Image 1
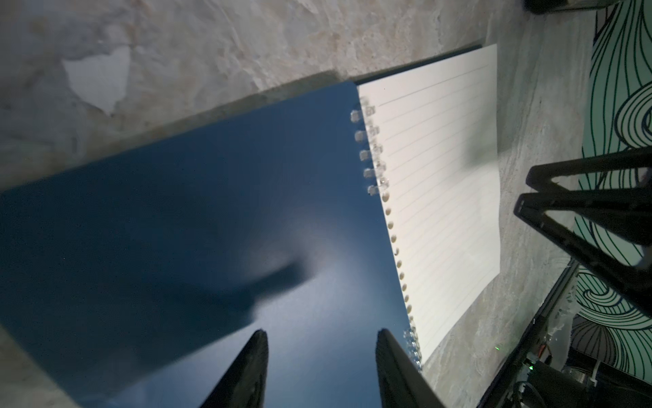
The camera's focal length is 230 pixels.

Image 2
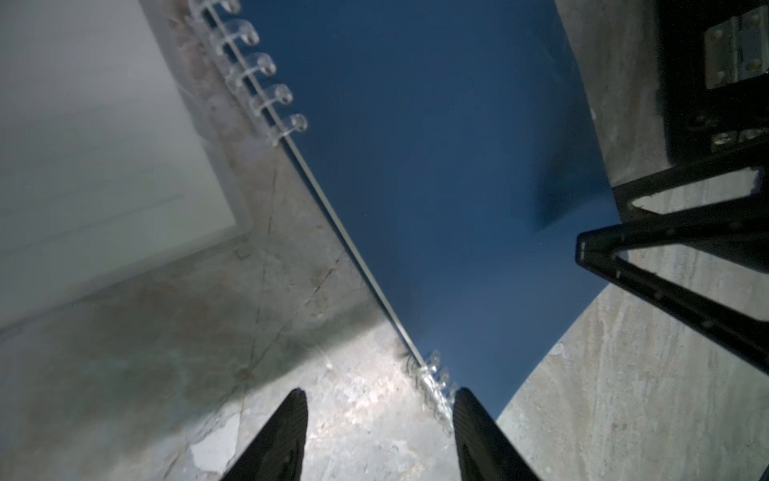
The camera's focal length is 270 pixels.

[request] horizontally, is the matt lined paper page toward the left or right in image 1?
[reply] Right.
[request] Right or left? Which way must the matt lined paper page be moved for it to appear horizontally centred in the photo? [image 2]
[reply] Right.
